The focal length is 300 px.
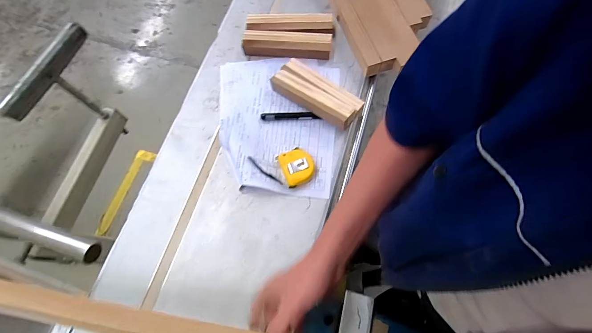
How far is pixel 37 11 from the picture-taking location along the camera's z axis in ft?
6.55

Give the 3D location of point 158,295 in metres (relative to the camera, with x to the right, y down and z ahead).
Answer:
(-0.239, 0.224, 0.517)

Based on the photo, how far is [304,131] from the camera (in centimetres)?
62.3

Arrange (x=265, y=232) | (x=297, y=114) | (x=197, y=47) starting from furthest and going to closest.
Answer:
(x=197, y=47)
(x=297, y=114)
(x=265, y=232)

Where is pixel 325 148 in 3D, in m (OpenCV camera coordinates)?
(0.060, -0.036, 0.603)

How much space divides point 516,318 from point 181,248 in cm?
49.2

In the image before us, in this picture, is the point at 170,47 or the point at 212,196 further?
the point at 170,47

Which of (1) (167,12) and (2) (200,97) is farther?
(1) (167,12)

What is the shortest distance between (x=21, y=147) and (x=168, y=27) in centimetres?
106.8

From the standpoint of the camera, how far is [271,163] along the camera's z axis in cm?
59.3

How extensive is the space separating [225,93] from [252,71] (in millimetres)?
82

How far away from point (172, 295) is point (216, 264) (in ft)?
0.29

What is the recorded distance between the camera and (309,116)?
0.63m

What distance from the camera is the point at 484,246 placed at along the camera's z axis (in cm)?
22.6

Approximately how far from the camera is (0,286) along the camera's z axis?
0.45 meters

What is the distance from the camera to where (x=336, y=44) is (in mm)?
696

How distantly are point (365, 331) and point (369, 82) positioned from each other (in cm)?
49.0

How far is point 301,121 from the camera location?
0.63 meters

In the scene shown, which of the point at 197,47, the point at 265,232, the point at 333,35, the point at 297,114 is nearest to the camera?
the point at 265,232

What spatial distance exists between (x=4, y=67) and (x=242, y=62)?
6.920 feet

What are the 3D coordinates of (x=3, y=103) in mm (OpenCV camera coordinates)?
(-681, -147, 696)

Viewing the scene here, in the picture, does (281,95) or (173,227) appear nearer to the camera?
(173,227)

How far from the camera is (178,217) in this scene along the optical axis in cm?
57.2
